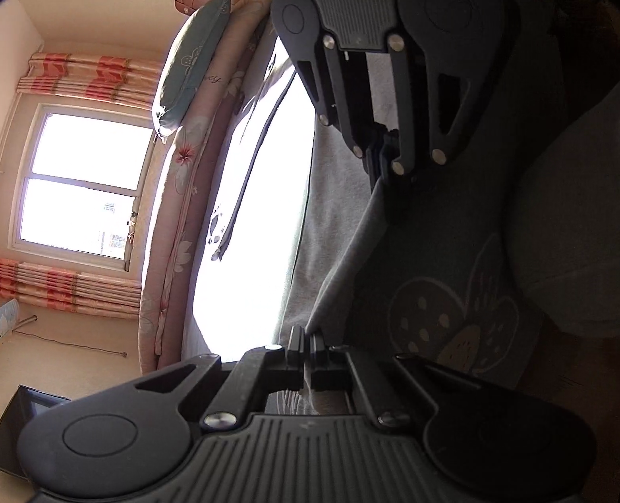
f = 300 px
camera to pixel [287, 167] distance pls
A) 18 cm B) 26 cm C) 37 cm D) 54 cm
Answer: C)
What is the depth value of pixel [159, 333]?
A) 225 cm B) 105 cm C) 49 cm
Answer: B)
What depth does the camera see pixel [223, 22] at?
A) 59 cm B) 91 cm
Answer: B)
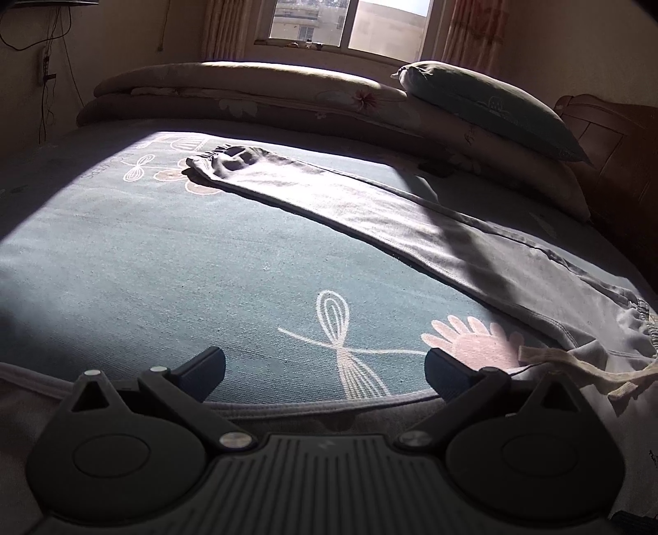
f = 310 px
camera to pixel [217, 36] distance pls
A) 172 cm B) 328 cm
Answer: A)
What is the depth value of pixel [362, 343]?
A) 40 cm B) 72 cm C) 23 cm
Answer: C)
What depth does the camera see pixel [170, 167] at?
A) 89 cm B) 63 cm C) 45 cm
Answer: C)
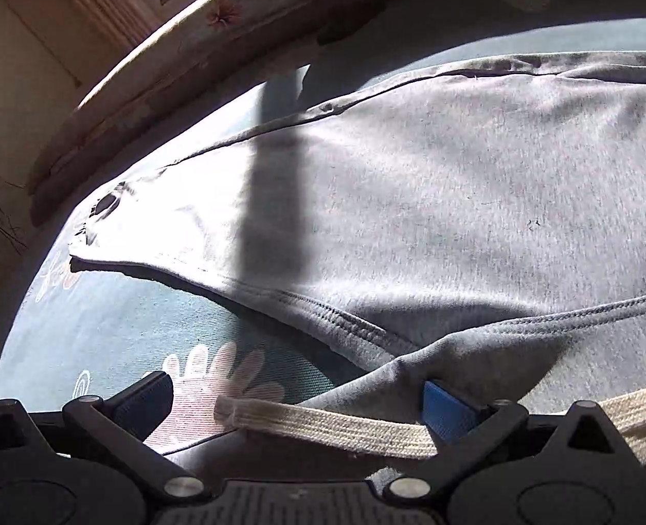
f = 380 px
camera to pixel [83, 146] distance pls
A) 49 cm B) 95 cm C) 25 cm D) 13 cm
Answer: B)
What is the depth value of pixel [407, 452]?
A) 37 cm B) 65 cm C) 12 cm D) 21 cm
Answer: C)
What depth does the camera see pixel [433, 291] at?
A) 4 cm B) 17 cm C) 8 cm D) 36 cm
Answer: B)
